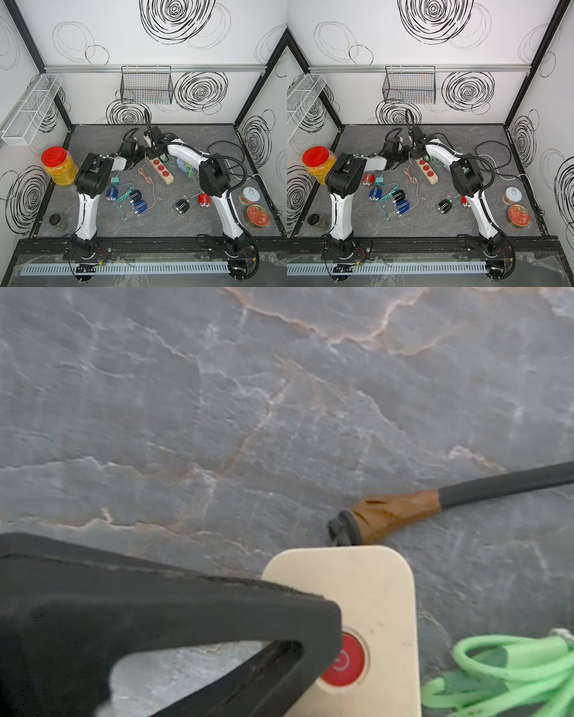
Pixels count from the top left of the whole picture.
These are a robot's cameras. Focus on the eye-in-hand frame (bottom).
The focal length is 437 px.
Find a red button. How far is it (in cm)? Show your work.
Location: (343, 660)
Edge pixels: (335, 686), (359, 640)
Size in the image = sqrt((359 - 335)^2 + (686 - 640)^2) = 52 px
Physical size ≈ 1.4 cm
Distance from the camera = focal length * physical size / size in the image = 437 * 1.4 / 52 = 11.8 cm
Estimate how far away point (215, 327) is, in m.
0.164
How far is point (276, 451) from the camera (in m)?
0.161
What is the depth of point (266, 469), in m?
0.161
